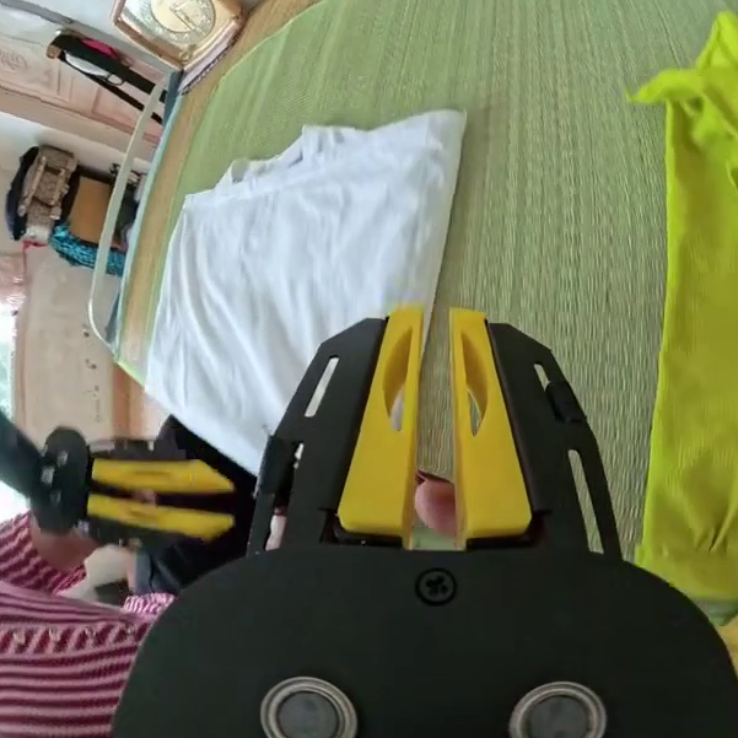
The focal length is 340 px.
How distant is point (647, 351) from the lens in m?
0.170

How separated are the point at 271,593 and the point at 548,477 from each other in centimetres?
5.7

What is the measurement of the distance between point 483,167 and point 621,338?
0.583 feet

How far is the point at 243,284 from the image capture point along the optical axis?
0.442 m

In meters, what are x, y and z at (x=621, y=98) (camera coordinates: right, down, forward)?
(0.187, -0.205, 0.161)

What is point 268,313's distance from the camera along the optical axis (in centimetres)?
39.9

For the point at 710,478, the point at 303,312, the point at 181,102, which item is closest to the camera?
the point at 710,478

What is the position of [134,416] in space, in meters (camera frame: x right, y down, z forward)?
(-2.164, 0.492, 2.834)

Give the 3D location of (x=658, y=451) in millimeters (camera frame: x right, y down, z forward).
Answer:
(156, 53, 145)

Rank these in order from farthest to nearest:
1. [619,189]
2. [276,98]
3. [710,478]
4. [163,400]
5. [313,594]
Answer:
[163,400], [276,98], [619,189], [710,478], [313,594]

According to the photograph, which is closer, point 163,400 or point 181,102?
point 163,400

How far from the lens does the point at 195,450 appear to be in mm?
542

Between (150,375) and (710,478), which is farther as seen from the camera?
(150,375)

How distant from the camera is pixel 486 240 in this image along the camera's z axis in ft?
0.792

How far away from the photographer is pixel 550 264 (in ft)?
0.691

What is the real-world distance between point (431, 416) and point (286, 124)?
1.529ft

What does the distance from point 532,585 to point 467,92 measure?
1.197 feet

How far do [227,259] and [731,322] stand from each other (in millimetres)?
569

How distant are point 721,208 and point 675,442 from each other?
0.511ft

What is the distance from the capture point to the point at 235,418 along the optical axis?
0.432m

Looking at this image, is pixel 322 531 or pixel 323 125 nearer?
pixel 322 531

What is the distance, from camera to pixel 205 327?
0.496m

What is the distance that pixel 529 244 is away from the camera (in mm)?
220
